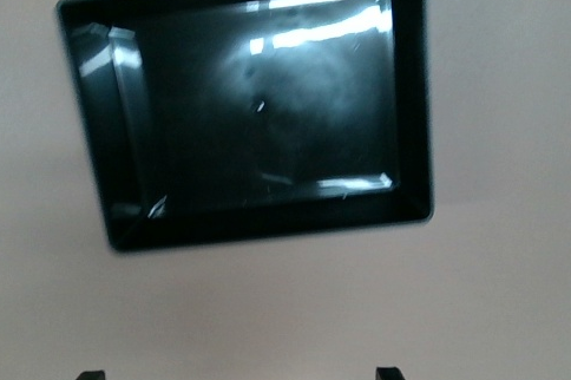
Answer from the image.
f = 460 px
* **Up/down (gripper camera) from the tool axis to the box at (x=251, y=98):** up
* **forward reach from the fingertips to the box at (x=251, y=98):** 36.6 cm
